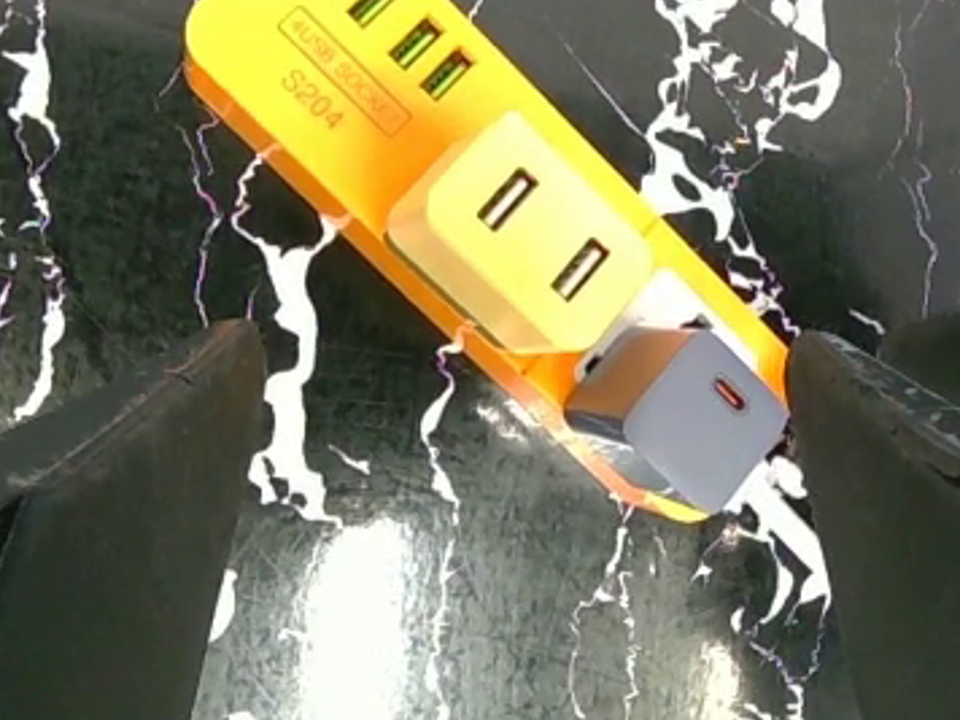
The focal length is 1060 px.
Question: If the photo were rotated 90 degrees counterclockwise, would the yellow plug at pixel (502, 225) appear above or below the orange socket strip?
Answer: above

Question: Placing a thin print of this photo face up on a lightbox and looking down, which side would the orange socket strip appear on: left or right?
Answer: left

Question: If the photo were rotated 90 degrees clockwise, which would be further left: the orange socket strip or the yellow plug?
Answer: the yellow plug

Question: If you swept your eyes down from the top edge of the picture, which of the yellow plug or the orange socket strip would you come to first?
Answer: the orange socket strip

